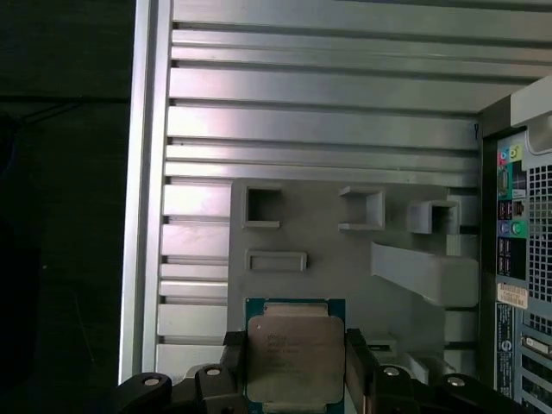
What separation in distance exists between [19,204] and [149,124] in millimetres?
1114

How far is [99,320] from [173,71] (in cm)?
107.5

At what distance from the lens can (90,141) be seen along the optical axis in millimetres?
1183

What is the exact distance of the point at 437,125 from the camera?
0.35 meters

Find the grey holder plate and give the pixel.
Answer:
(345,276)

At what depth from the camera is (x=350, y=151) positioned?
1.156ft

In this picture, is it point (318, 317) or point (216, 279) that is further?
point (216, 279)

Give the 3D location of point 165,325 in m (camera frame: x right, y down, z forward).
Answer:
(-0.109, 0.115, 0.341)

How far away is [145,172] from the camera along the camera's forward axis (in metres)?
0.35

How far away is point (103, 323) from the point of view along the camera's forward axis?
115.4 cm

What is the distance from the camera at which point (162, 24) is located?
0.35 m

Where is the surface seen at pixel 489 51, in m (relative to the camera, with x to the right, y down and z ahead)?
(0.228, -0.169, 0.359)

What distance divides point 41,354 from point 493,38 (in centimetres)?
145.1

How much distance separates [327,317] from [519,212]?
0.26m

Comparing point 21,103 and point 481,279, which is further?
point 21,103

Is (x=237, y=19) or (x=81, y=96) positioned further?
(x=81, y=96)

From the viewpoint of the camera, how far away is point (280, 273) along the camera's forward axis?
33.8 centimetres

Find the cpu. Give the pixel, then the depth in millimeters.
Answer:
(295, 357), 149 millimeters

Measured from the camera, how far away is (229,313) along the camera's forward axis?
33.5 cm
